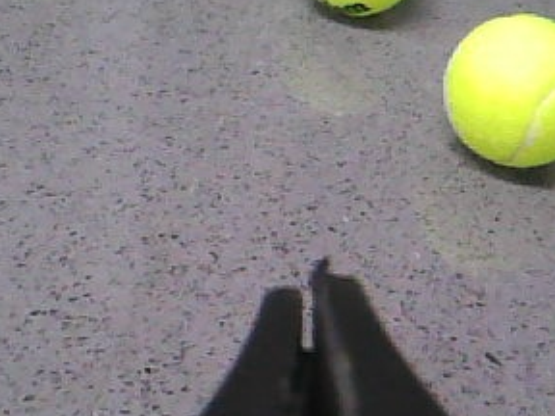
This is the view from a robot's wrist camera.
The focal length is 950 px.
What's the distance from my viewpoint to the surface at (272, 185) in inches? Answer: 15 inches
I'd like the distance from the camera to the surface at (469, 191). Use inches. Answer: 16 inches
What's the spatial distance between the surface at (299, 112) and the surface at (478, 14) in inches? Answer: 6 inches
Is the surface at (528, 153) further back in the scene than the surface at (478, 14)? True or false? Answer: false
Estimate the camera's range to the surface at (124, 174). Use inches. Answer: 15 inches
In three-dimensional space, how far apart are the surface at (528, 153) and the surface at (124, 174) in inches? Answer: 7 inches
